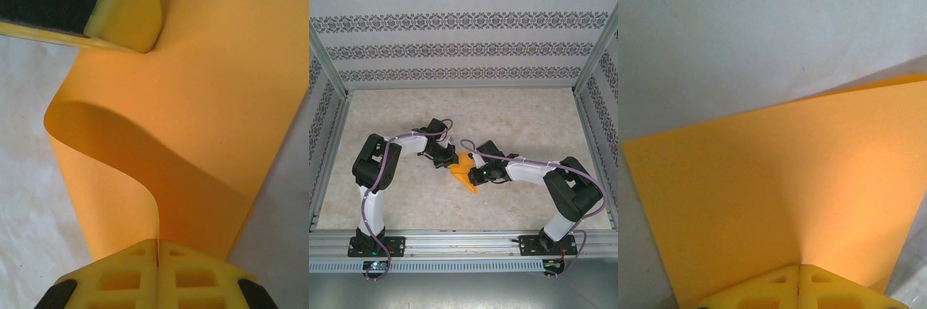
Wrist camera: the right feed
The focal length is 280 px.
The sheet at 786,187 lies roughly 4.0 centimeters from the fingertips.
